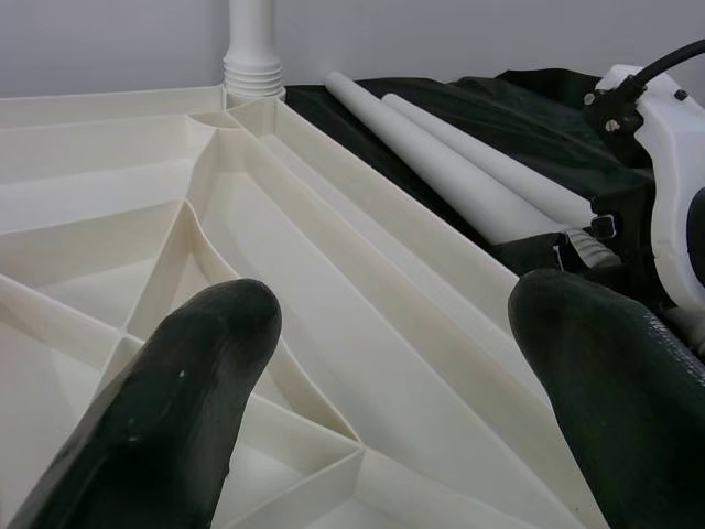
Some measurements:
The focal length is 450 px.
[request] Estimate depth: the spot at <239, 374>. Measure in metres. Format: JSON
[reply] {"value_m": 0.080}
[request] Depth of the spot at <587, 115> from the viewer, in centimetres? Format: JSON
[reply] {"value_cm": 19.8}
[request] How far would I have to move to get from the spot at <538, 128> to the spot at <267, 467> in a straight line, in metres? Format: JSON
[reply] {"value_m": 0.500}
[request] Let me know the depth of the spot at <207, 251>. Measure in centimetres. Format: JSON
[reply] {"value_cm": 23.0}
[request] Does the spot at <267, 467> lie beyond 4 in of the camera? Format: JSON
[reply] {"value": true}
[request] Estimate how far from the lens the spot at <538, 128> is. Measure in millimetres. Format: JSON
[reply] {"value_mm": 525}
